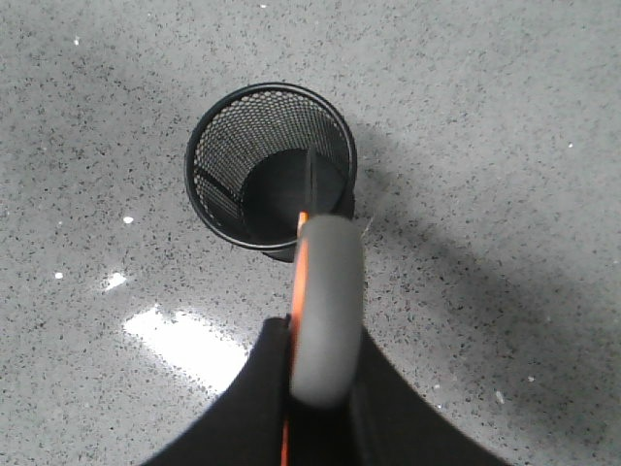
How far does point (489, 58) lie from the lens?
13.56 inches

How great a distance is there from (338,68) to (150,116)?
14.5 cm

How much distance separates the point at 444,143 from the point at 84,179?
10.40 inches

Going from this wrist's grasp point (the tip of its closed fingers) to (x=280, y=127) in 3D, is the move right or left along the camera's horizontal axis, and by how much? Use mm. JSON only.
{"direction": "left", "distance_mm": 22}

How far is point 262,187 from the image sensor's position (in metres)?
0.34

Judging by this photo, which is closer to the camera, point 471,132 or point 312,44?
point 471,132

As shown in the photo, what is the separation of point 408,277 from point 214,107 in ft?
0.54

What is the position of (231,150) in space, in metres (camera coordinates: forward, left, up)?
(0.294, 0.051, 0.044)

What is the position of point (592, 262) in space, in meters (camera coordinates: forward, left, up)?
(0.310, -0.180, -0.026)

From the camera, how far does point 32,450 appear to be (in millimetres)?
320

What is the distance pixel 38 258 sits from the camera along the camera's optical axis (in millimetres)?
347

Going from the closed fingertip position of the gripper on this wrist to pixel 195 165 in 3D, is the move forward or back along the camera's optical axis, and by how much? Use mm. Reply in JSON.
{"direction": "forward", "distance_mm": 135}

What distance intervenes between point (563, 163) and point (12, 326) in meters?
0.40

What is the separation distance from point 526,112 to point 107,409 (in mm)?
351

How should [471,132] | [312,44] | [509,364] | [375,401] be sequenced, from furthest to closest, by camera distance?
[312,44]
[471,132]
[509,364]
[375,401]

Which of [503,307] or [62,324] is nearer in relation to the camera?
[503,307]

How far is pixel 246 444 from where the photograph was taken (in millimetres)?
65

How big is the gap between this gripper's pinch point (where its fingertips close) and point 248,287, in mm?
216

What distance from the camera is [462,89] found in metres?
0.34

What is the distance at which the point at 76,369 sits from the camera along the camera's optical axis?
1.077ft

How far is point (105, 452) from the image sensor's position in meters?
0.32

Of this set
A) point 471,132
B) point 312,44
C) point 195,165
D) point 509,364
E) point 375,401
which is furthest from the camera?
point 312,44

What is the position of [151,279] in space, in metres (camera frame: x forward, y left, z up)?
(0.336, 0.114, -0.040)

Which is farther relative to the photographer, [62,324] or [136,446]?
[62,324]

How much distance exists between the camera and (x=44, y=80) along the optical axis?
1.231 ft

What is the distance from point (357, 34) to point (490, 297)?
0.697 ft

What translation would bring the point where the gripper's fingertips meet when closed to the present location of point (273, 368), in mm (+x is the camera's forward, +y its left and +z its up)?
(-29, 8, 5)
